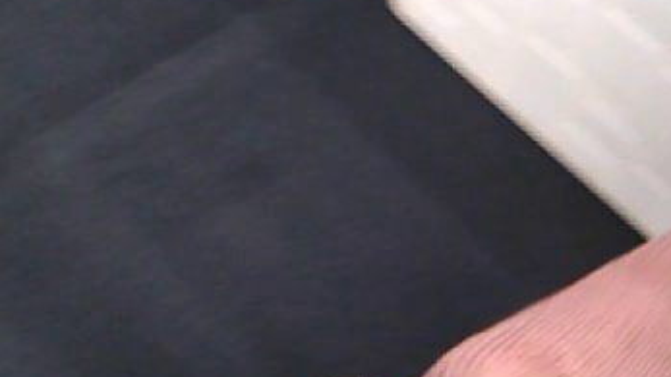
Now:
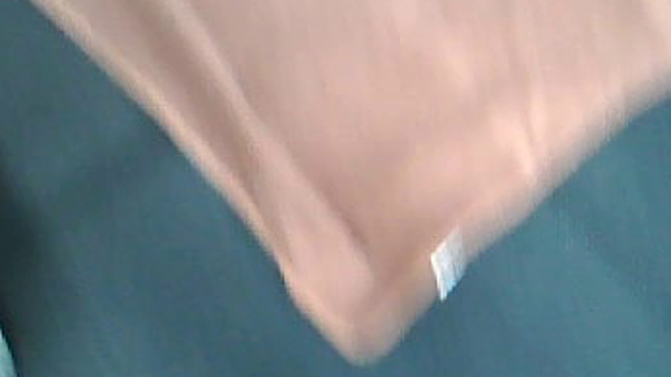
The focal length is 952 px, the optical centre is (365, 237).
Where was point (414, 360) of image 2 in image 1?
out of view
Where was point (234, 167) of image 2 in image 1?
out of view
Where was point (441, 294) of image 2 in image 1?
out of view
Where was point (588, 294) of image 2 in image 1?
out of view
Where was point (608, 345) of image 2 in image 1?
out of view
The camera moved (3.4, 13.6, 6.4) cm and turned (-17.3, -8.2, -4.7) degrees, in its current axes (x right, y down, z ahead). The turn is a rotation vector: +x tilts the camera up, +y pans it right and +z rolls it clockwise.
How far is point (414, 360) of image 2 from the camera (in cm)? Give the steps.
In image 1: out of view, so can't triangulate
Estimated depth ~ 43.9 cm
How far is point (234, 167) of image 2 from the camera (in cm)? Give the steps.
In image 1: out of view, so can't triangulate
Estimated depth ~ 45.0 cm
